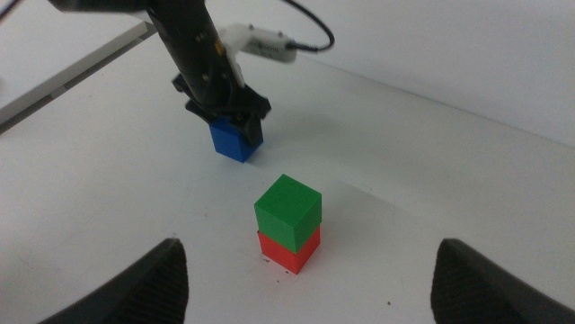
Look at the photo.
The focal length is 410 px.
left/right distance from the fingertips to the green cube Left: 0.7 centimetres
How much further along its pointing direction must the tool tip go to reach the level of the green cube? 26.2 centimetres
